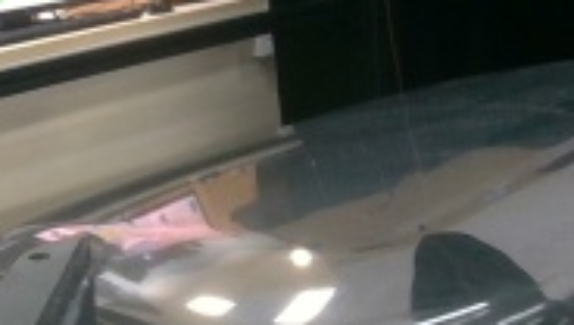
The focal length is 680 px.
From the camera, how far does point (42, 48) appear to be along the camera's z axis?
4.620 ft

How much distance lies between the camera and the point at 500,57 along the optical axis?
1.463 m

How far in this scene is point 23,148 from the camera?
4.526 feet

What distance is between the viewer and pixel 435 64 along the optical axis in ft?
4.930

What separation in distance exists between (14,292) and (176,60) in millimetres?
1547

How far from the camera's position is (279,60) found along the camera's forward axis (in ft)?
4.496

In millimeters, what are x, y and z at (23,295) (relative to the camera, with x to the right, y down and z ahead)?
(-34, 17, 82)

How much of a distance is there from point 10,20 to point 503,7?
109.1 centimetres

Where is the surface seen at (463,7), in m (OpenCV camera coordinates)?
(0.351, -0.309, 1.501)

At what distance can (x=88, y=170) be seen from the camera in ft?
4.902

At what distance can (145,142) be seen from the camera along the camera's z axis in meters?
1.579

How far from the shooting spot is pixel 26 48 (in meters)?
1.390

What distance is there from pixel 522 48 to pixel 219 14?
593mm

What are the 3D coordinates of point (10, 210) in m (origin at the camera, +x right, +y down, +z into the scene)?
(-0.589, 0.100, 1.381)

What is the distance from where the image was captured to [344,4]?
4.660 ft
